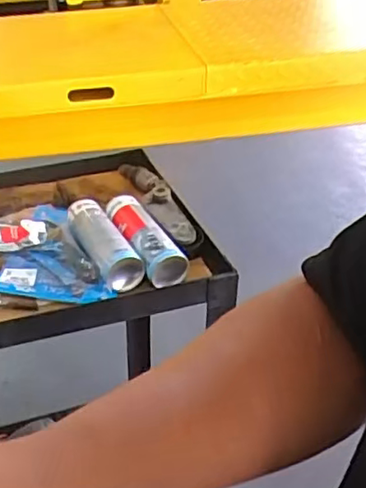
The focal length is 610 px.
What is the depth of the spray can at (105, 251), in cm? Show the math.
Endpoints: (74, 202), (134, 288)
Actual span ≈ 17.1 cm
Apparent span = sqrt((134 - 74)^2 + (288 - 202)^2) = 105 px
Distance = focal length * actual span / apparent span = 610 * 17.1 / 105 = 99.3 cm
